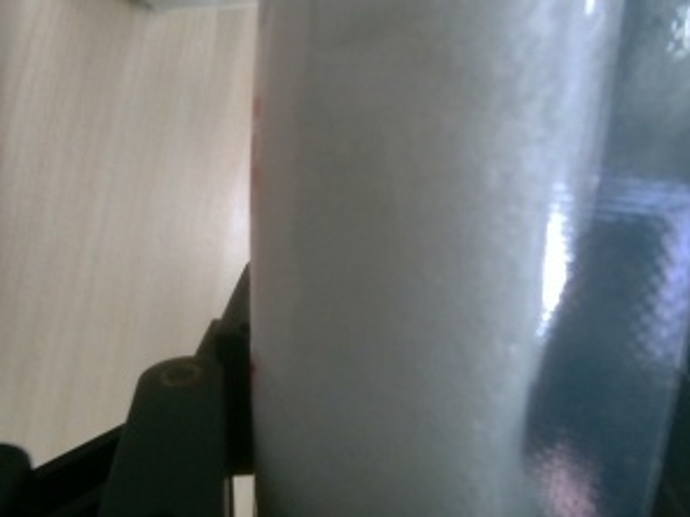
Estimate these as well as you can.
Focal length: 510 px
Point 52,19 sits 16.2cm from the camera.
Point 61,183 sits 17.5cm from the camera.
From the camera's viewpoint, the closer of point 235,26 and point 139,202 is point 139,202.
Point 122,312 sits 21.0cm from the camera.
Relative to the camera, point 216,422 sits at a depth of 6.5cm.
